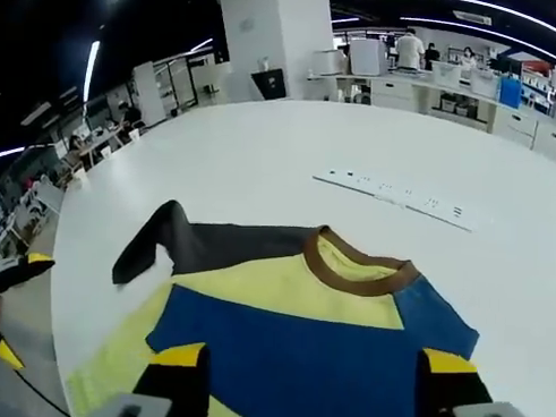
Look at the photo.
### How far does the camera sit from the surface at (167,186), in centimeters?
Close to 56.4 cm.

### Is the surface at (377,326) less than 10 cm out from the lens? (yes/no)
No.

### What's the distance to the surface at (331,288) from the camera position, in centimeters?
23.6 cm, roughly.

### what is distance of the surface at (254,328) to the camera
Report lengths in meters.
I'd estimate 0.214 m.

